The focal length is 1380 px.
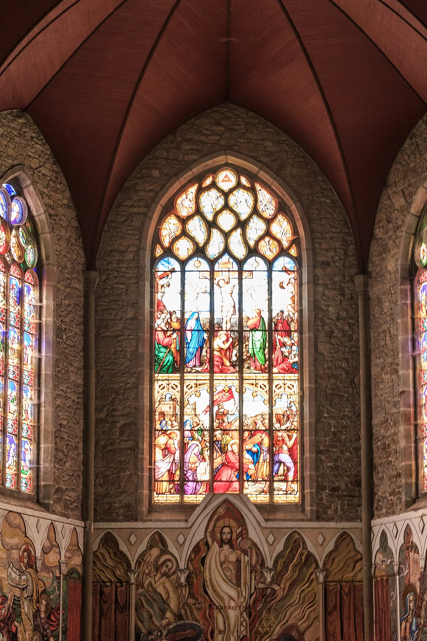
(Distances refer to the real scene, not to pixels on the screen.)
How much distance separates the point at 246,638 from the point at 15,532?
3.64 meters

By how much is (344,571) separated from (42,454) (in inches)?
179

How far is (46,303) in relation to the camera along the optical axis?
65.0 ft

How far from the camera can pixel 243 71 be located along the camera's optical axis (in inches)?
808

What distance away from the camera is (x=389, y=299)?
1999cm

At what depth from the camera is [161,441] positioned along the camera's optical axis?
2024 cm

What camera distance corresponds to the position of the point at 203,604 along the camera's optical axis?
1926 centimetres

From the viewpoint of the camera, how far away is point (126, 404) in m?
20.0

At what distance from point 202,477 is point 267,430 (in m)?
1.17

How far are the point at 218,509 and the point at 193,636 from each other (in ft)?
5.94

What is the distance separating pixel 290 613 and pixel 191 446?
284 cm

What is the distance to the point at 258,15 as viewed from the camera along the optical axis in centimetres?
1943

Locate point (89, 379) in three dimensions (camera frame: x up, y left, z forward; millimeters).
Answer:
(-855, 1801, 19969)

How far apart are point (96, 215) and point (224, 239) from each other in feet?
6.64

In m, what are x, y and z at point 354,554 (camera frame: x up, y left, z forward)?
(-3.31, -2.00, 19.48)

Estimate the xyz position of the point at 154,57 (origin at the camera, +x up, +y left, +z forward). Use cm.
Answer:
(375, 84, 1980)

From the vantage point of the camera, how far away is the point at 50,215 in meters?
20.1

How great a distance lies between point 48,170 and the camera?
20174 mm
